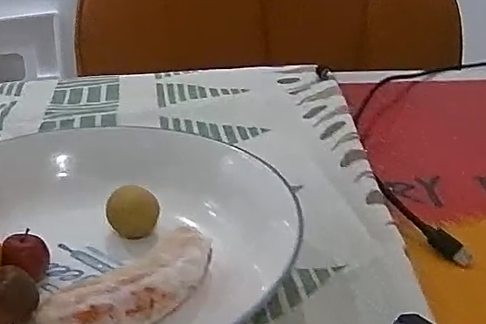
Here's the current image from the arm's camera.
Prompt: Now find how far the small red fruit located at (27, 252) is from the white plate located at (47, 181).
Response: Close to 7 centimeters.

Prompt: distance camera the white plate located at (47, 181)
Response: About 35 centimeters.

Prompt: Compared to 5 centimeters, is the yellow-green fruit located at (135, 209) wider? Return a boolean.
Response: False

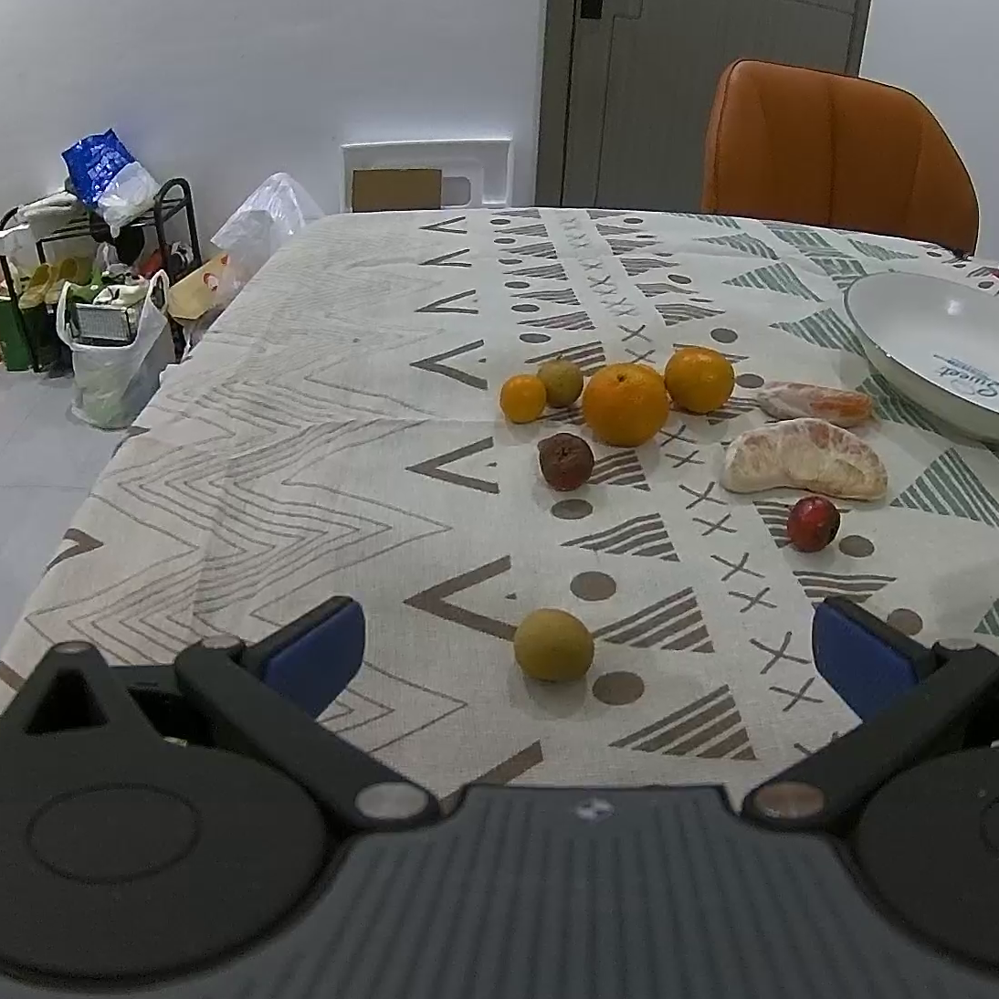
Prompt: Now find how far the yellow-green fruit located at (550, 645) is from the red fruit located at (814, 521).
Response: Close to 13 centimeters.

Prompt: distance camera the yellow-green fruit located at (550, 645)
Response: About 22 centimeters.

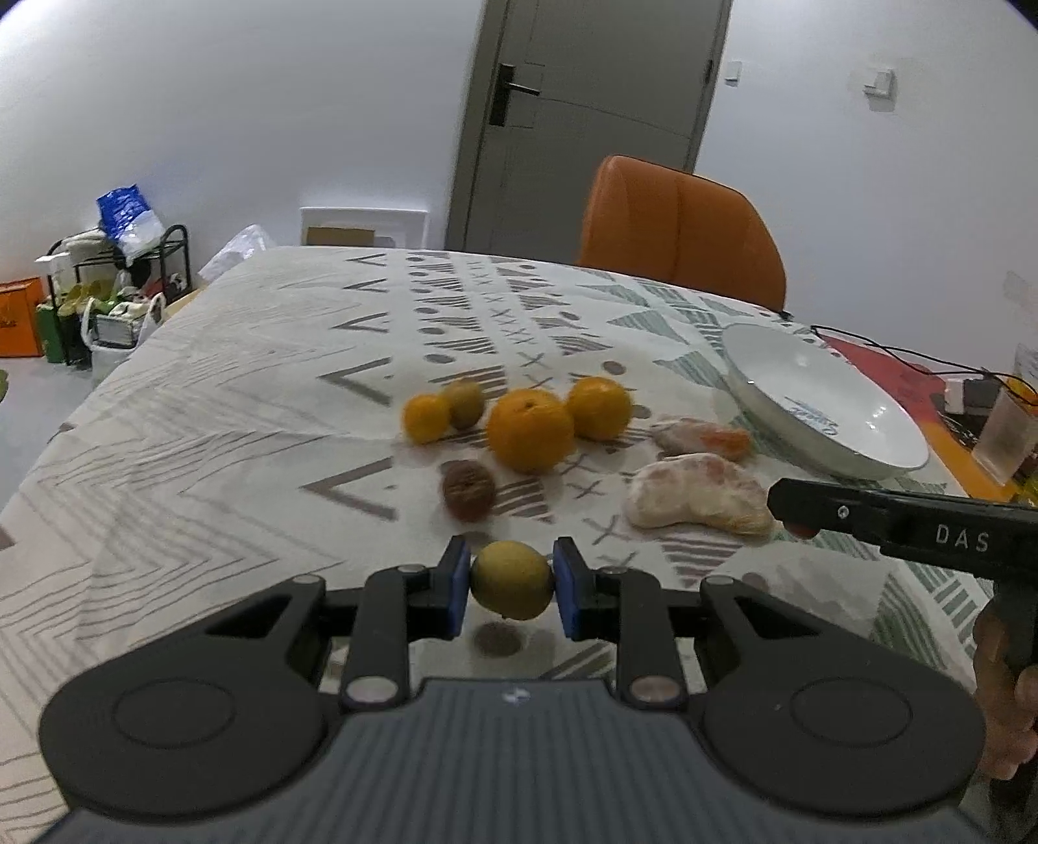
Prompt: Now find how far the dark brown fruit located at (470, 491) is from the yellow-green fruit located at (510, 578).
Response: Close to 8 centimeters.

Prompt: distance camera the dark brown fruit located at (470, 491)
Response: About 20 centimeters.

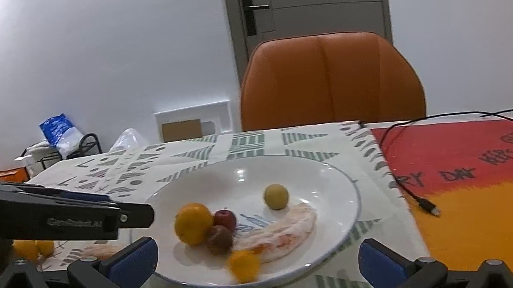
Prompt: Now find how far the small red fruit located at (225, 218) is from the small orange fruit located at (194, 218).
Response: Close to 3 centimeters.

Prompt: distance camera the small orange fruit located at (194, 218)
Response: About 27 centimeters.

